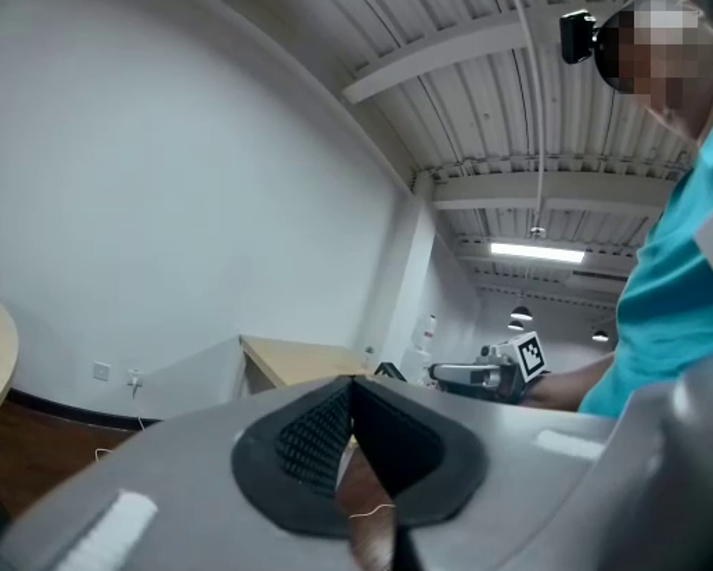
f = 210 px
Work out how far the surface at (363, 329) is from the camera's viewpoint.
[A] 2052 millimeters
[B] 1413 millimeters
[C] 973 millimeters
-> [A] 2052 millimeters
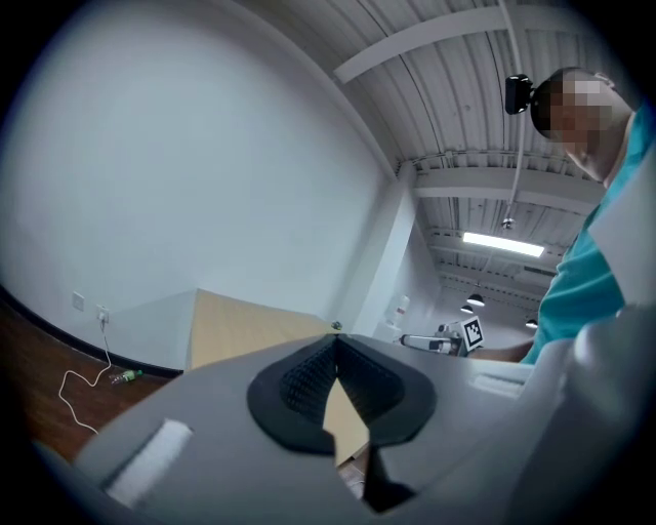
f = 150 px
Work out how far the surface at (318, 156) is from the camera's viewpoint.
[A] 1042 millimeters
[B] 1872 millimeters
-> [A] 1042 millimeters
